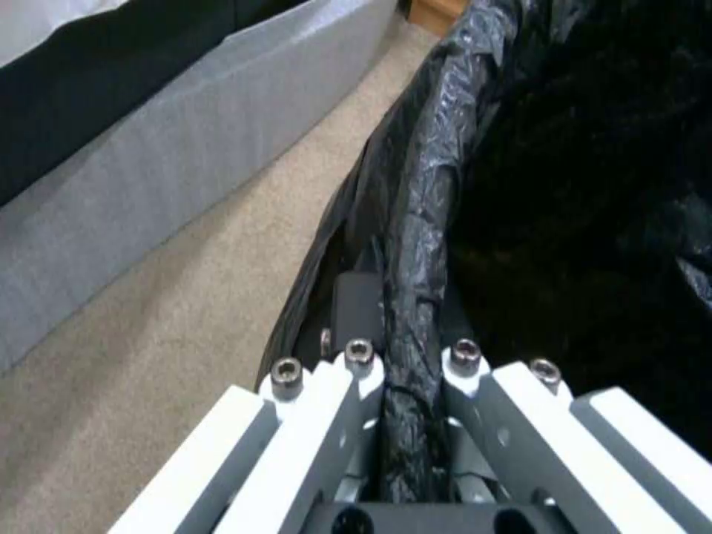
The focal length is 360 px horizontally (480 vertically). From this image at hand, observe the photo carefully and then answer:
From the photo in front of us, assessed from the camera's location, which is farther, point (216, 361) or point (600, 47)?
point (216, 361)

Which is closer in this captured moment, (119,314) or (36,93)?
(36,93)

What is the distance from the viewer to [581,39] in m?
0.150

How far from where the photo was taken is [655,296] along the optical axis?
201 millimetres

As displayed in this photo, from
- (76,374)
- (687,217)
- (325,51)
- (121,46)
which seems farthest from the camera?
(325,51)

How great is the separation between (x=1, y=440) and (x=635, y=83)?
58.1 cm

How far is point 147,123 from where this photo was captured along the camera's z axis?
405mm

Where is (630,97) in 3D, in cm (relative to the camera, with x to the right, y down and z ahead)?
(12.9, -6.0, 17.0)

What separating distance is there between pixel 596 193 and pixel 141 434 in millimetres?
467

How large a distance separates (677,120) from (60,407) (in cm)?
56.4

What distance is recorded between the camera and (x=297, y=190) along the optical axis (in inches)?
25.31

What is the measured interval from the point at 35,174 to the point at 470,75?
1.220ft

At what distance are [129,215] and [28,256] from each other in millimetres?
107

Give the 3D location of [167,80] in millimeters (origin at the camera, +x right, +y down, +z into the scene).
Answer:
(-213, -156, 404)

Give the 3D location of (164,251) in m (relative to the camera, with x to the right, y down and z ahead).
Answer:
(-0.280, -0.015, 0.524)

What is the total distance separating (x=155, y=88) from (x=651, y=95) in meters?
0.430

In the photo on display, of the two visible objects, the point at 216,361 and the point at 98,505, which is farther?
the point at 216,361

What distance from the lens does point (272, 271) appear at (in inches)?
21.73

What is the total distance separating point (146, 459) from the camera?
1.309 ft

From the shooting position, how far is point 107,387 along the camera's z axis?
423 millimetres

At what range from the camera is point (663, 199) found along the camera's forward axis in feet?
0.613

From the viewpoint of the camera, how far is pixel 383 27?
2.637 feet

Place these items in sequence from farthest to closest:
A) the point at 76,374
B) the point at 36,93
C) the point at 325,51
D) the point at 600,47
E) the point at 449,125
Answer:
the point at 325,51, the point at 76,374, the point at 36,93, the point at 600,47, the point at 449,125
